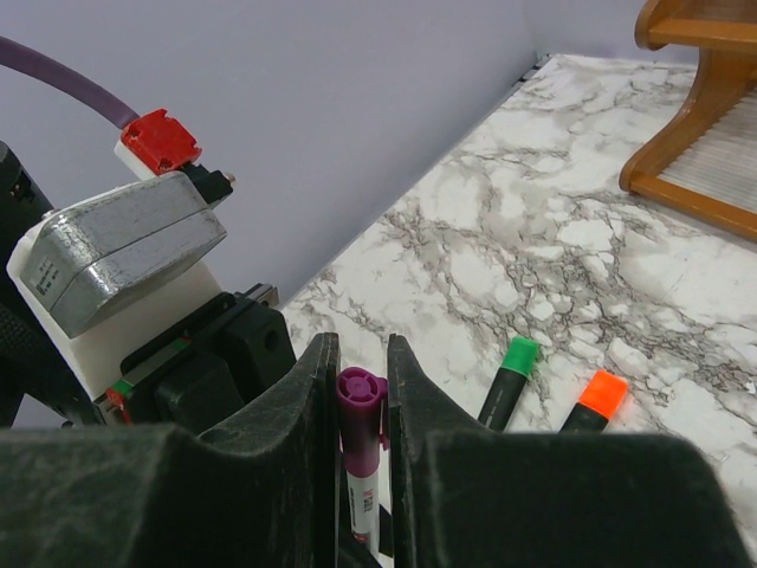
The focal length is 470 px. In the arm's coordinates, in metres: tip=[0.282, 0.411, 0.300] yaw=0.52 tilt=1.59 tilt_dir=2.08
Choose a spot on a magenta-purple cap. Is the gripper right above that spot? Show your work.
Magenta-purple cap: pixel (361, 391)
Going straight down, the gripper lands at: (559, 539)
Offset right in the picture ≈ 0.010 m (as if seen from straight overhead; perspective puts the point's pixel left of the landing spot)
Offset up in the picture ≈ -0.027 m (as if seen from straight overhead; perspective puts the point's pixel above the landing spot)
Picture right, in the arm's axes = (cos(yaw), sin(yaw)) = (cos(0.52), sin(0.52)) = (0.868, 0.497)
Picture up, in the arm's axes = (-sin(yaw), cos(yaw)) = (-0.497, 0.868)
Move = offset right × picture right + offset up × picture up = 0.010 × (0.868, 0.497) + (-0.027) × (-0.497, 0.868) = (0.022, -0.018) m
New position = tip + move = (0.282, 0.411) + (0.022, -0.018) = (0.304, 0.393) m
Length of the move = √(0.022² + (-0.018)²) = 0.028 m
Lined up (within 0.02 m)? 0.028 ≥ 0.02, so no
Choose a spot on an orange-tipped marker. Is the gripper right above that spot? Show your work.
Orange-tipped marker: pixel (600, 401)
Going straight down, the gripper lands at: (559, 539)
Offset right in the picture ≈ 0.057 m
Offset up in the picture ≈ 0.088 m
Picture right, in the arm's axes = (cos(yaw), sin(yaw)) = (cos(0.52), sin(0.52)) = (0.868, 0.497)
Picture up, in the arm's axes = (-sin(yaw), cos(yaw)) = (-0.497, 0.868)
Move = offset right × picture right + offset up × picture up = 0.057 × (0.868, 0.497) + 0.088 × (-0.497, 0.868) = (0.006, 0.105) m
New position = tip + move = (0.282, 0.411) + (0.006, 0.105) = (0.288, 0.516) m
Length of the move = √(0.006² + 0.105²) = 0.105 m
Lined up (within 0.02 m)? 0.105 ≥ 0.02, so no
